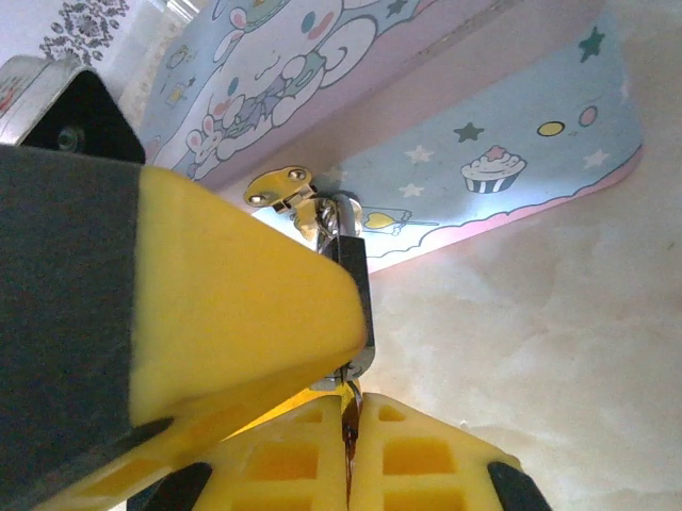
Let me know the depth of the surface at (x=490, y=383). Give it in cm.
roughly 12.4 cm

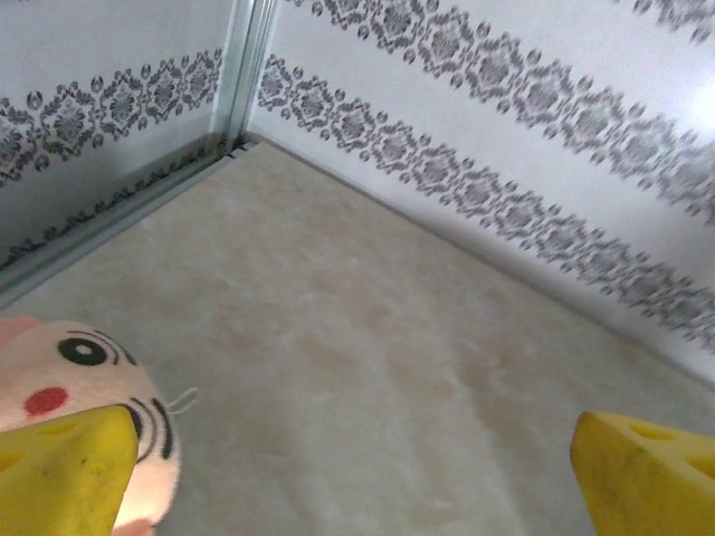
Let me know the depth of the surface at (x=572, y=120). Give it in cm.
roughly 47.5 cm

